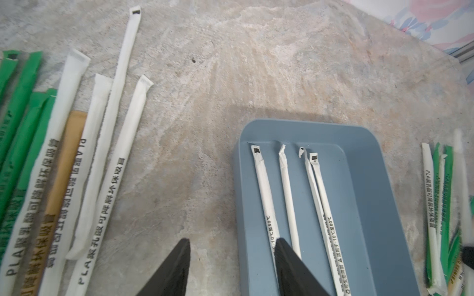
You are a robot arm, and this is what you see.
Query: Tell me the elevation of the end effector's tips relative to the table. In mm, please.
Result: 69 mm
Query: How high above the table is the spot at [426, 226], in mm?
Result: 0 mm
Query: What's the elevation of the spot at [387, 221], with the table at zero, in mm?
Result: 30 mm
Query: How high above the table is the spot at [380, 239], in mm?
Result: 20 mm
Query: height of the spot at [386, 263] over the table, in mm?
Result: 19 mm
